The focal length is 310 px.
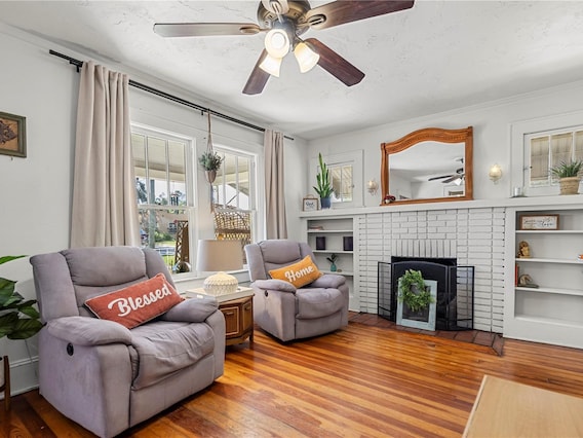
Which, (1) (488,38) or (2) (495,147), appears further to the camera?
(2) (495,147)

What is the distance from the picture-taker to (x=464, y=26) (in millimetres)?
2171

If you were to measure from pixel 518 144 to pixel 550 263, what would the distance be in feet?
4.31

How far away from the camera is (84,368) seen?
5.65 ft

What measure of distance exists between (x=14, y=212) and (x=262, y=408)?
7.12 ft

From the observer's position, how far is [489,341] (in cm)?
307

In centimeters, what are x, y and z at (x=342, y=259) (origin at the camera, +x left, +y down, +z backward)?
(-78, 62, -478)

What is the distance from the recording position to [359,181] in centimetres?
457

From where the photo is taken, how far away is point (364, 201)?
14.9 ft

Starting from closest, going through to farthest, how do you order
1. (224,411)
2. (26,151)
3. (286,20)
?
(286,20), (224,411), (26,151)

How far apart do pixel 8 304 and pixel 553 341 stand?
4.44m

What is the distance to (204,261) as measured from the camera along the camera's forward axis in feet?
8.82

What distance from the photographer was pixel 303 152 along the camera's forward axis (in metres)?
5.03

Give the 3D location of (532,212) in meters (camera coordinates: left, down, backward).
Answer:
(-2.57, -0.07, -3.25)

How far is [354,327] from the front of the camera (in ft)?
11.9

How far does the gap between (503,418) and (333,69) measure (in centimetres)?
202

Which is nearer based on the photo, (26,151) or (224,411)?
(224,411)

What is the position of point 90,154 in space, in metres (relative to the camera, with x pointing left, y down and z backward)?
(1.61, -0.52, -2.60)

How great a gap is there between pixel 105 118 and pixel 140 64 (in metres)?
0.58

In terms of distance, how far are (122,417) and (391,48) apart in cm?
306

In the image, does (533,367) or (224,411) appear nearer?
(224,411)

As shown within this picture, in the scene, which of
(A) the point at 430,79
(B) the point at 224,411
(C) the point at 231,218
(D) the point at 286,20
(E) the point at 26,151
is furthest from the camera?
(C) the point at 231,218

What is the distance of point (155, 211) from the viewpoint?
324cm
